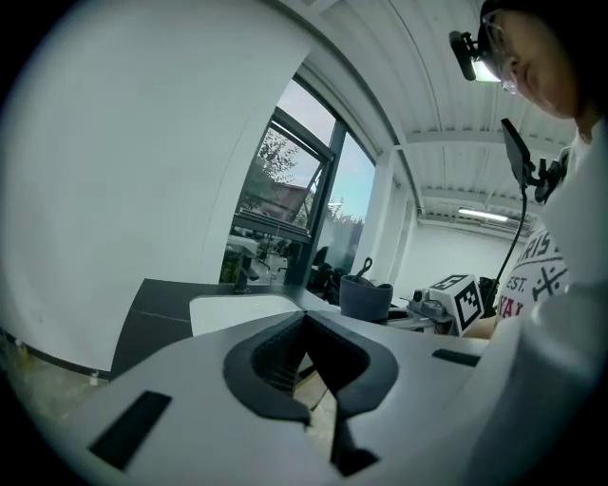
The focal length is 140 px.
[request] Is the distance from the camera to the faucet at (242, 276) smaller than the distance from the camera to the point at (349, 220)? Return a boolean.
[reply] true
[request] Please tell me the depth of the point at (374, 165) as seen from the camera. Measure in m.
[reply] Maybe 1.939 meters.
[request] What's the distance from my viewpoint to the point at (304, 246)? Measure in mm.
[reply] 1395 millimeters or so.
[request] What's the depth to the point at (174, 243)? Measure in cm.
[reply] 47.1 centimeters, roughly.
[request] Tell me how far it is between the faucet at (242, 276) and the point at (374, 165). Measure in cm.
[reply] About 231.7 centimeters apart.
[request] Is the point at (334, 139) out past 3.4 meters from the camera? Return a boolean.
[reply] false
